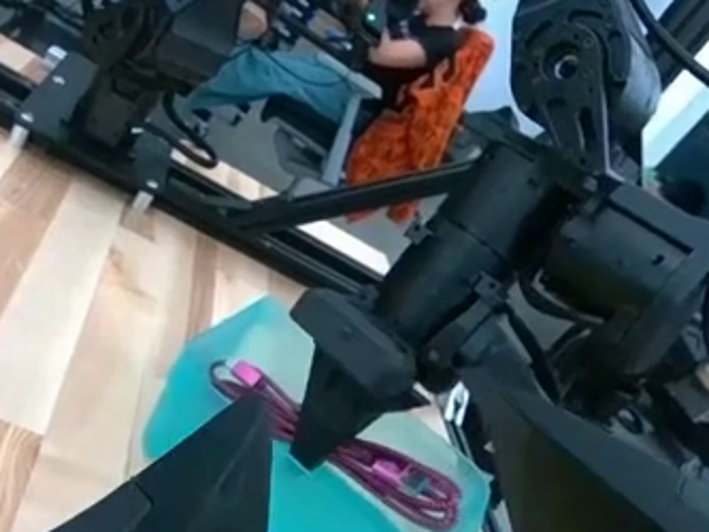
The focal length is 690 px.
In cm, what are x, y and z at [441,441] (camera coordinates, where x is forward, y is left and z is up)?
(43.7, -5.5, -11.2)

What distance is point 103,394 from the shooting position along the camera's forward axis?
1.246 ft

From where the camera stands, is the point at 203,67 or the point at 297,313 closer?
the point at 297,313

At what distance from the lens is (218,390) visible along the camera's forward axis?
1.119 ft

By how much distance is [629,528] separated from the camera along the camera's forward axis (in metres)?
0.068

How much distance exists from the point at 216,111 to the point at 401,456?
2.367 meters

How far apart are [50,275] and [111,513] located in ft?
1.336

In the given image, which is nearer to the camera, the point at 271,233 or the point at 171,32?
the point at 171,32

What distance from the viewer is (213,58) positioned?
0.529m

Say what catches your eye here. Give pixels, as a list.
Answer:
- maroon-pink USB-C cable (365, 460)

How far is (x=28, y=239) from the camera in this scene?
44.9 cm

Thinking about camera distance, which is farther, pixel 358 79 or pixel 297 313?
pixel 358 79

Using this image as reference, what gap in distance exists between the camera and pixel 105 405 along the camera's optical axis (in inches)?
14.77

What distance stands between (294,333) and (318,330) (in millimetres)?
158

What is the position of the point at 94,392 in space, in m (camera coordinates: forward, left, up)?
(0.377, 0.146, -0.071)

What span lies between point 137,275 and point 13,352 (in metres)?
0.142

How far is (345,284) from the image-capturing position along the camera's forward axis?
27.04 inches

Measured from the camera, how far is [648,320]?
31.1 centimetres
